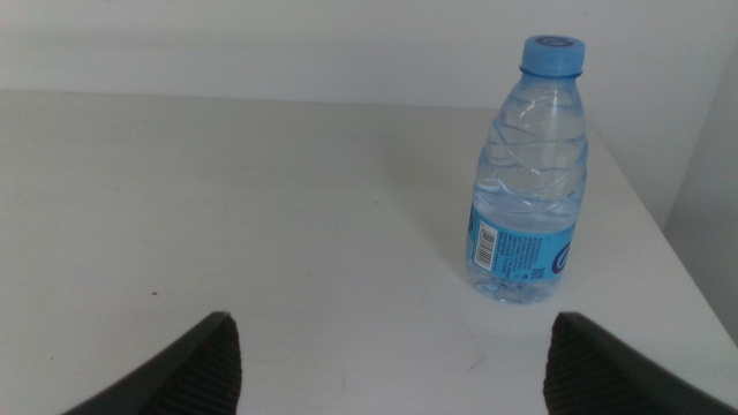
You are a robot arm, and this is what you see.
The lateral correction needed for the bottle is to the right.
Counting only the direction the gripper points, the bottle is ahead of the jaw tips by 18.3 centimetres.
